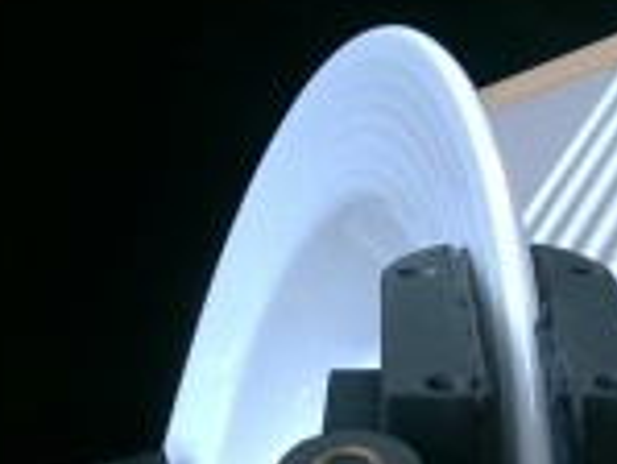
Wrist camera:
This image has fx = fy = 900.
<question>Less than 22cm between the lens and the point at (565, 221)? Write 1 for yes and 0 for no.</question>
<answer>0</answer>
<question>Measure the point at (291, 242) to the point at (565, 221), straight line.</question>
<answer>approximately 25.5cm</answer>
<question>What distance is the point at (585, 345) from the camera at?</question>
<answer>approximately 8.2cm</answer>
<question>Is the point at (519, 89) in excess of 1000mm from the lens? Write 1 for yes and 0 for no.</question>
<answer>0</answer>
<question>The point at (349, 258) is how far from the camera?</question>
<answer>approximately 20.6cm</answer>
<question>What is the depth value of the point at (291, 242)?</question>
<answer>approximately 22.1cm</answer>
